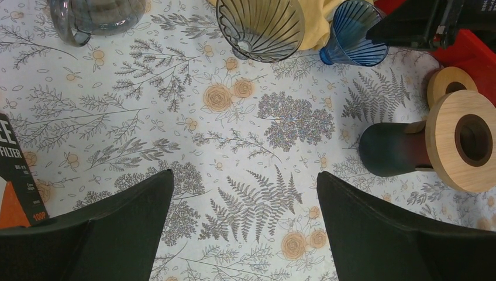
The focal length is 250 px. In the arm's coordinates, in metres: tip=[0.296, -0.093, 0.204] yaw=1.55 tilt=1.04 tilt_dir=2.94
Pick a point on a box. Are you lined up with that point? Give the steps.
Box: at (23, 211)
Going straight down, the gripper lands at: (202, 176)
Offset right in the image ≈ -0.175 m
Offset up in the image ≈ -0.035 m
Image right, in the arm's axes = (cos(yaw), sin(yaw)) = (cos(1.55), sin(1.55)) = (0.021, 1.000)
Image up, in the arm's axes = (-sin(yaw), cos(yaw)) = (-1.000, 0.021)
Move = offset right × image right + offset up × image up = -0.175 × (0.021, 1.000) + (-0.035) × (-1.000, 0.021) = (0.031, -0.176) m
Goal = tip + move = (0.296, -0.093) + (0.031, -0.176) = (0.327, -0.269) m
Distance to move = √(0.031² + (-0.176)²) = 0.179 m
Lined up (within 0.02 m)? 0.179 ≥ 0.02, so no
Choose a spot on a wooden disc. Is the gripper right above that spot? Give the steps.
Wooden disc: at (460, 126)
Going straight down, the gripper lands at: (202, 176)
Offset right in the image ≈ 0.269 m
Offset up in the image ≈ 0.058 m
Image right, in the arm's axes = (cos(yaw), sin(yaw)) = (cos(1.55), sin(1.55)) = (0.021, 1.000)
Image up, in the arm's axes = (-sin(yaw), cos(yaw)) = (-1.000, 0.021)
Move = offset right × image right + offset up × image up = 0.269 × (0.021, 1.000) + 0.058 × (-1.000, 0.021) = (-0.052, 0.270) m
Goal = tip + move = (0.296, -0.093) + (-0.052, 0.270) = (0.244, 0.177) m
Distance to move = √((-0.052)² + 0.270²) = 0.275 m
Lined up (within 0.02 m)? 0.275 ≥ 0.02, so no
